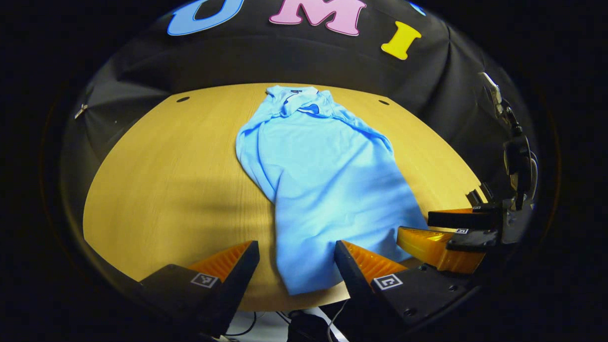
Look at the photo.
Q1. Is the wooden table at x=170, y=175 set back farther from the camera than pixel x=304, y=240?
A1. yes

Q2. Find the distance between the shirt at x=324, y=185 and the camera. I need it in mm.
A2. 208 mm or so.

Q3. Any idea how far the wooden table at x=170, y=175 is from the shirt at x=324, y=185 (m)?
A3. Somewhere around 0.233 m.

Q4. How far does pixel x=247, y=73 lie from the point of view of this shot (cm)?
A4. That's 48.6 cm.

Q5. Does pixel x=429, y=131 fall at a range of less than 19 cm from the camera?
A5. no

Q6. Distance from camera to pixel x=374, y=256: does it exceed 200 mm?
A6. no

